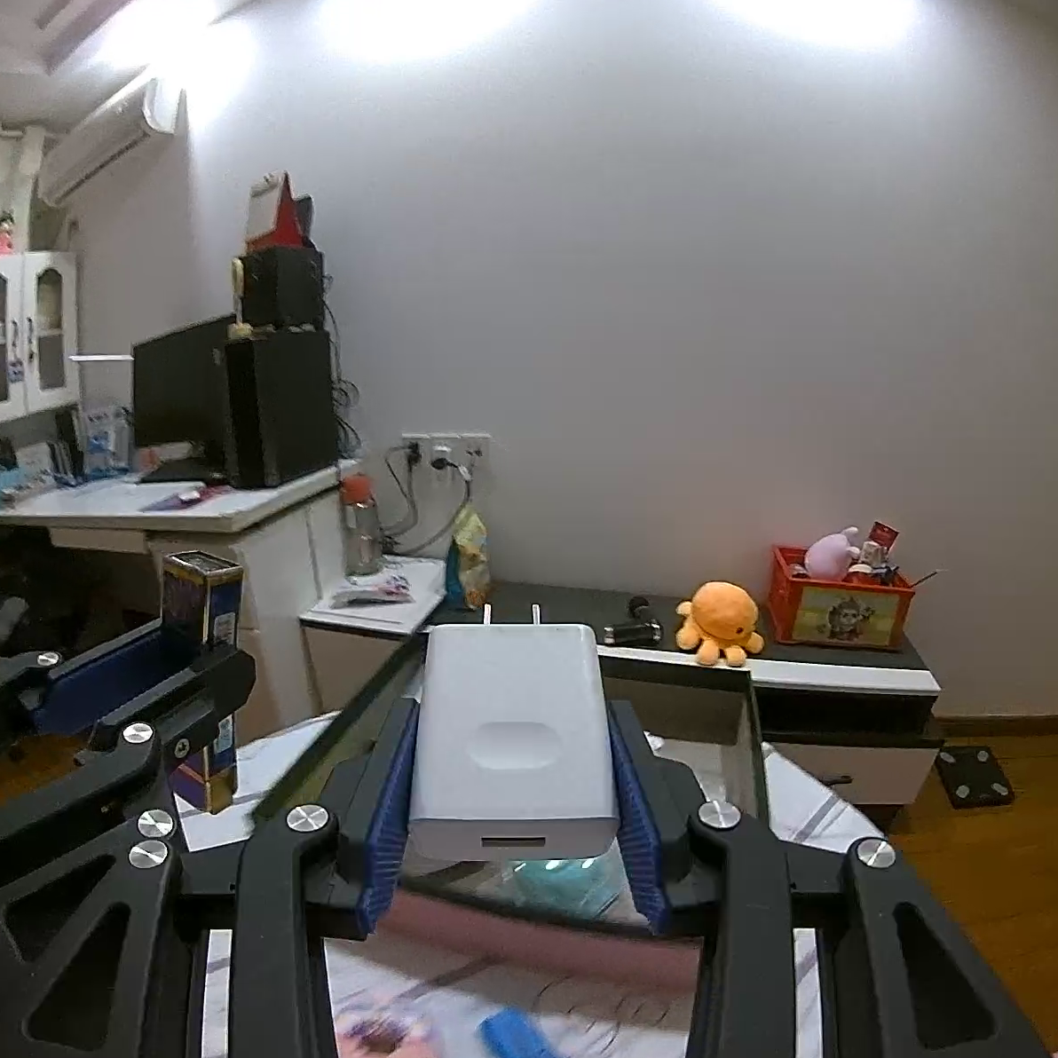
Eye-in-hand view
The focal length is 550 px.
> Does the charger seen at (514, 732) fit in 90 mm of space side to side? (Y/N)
Y
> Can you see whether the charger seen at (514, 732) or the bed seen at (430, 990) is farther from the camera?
the bed
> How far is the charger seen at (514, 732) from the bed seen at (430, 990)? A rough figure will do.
about 209 mm
